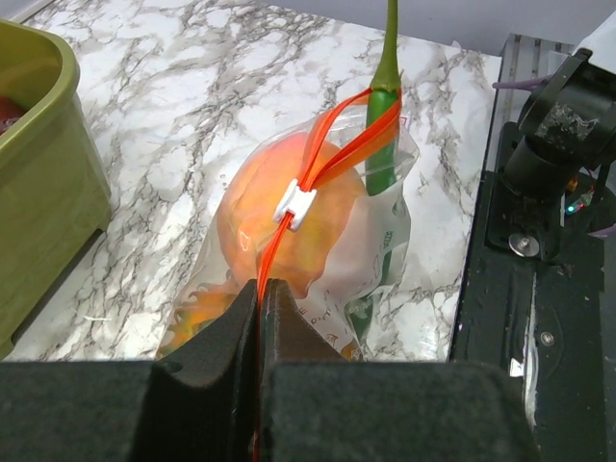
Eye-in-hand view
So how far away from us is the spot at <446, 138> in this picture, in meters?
I'd estimate 0.526 m.
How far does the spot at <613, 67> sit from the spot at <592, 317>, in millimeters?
They're about 217 mm apart.
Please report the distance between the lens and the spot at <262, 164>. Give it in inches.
The spot at <262, 164> sits about 6.6 in away.
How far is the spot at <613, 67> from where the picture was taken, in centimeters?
Maybe 35.3 cm.
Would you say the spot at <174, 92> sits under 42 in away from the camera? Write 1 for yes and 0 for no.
1
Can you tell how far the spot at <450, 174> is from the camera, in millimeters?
It's 490 mm away.
